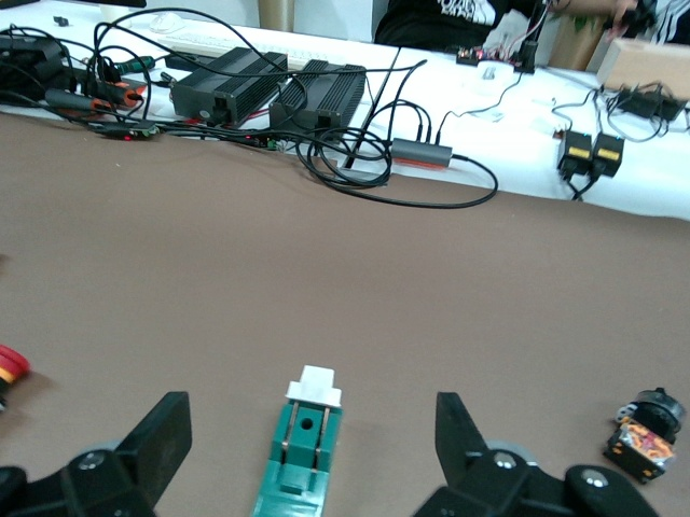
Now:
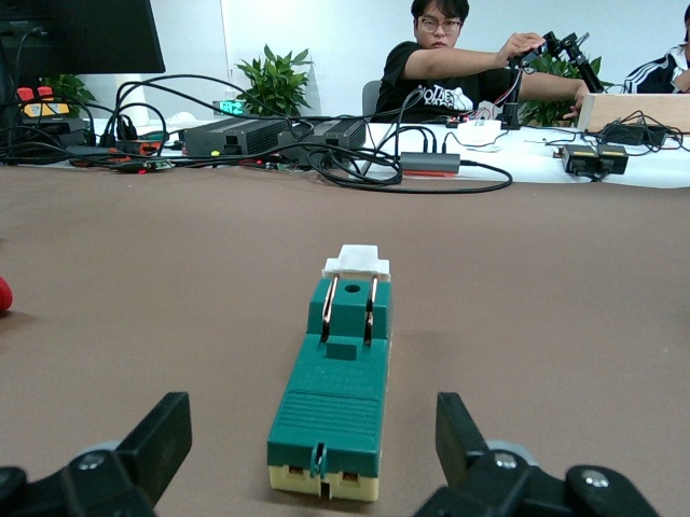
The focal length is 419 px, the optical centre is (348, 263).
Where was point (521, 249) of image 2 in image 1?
[476, 308]
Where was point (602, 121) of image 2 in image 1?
[621, 78]
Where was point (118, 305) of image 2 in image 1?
[118, 366]
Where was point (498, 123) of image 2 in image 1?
[511, 69]
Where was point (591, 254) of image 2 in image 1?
[536, 323]
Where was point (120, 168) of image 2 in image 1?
[105, 133]
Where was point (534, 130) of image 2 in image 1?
[549, 77]
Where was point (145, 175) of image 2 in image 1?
[131, 143]
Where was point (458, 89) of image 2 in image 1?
out of view
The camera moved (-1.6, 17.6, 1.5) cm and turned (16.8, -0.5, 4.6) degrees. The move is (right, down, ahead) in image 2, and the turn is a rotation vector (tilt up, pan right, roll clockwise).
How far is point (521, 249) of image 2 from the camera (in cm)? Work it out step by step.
In image 1: (476, 308)
Lens distortion: small
Corrected for the turn = (476, 308) rotated by (-16.8, 0.5, -4.6) degrees = (499, 429)
Shift in y = 429 - 249 = 180 px
Pixels from centre = 429 - 263 = 166 px
Depth = (focal length * move down - pixels from centre * move ahead) / shift = (419 * 17.6 - 166 * 1.5) / 180 = (7374.4 - 249) / 180 = 7125.4 / 180 = 39.6 cm
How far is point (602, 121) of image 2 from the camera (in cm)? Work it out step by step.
In image 1: (621, 78)
Lens distortion: small
Corrected for the turn = (621, 78) rotated by (-16.8, 0.5, -4.6) degrees = (593, 192)
Shift in y = 192 - 121 = 71 px
Pixels from centre = 192 - 263 = -71 px
Depth = (focal length * move down - pixels from centre * move ahead) / shift = (419 * 17.6 - (-71) * 1.5) / 71 = (7374.4 - (-106.5)) / 71 = 7480.9 / 71 = 105.4 cm
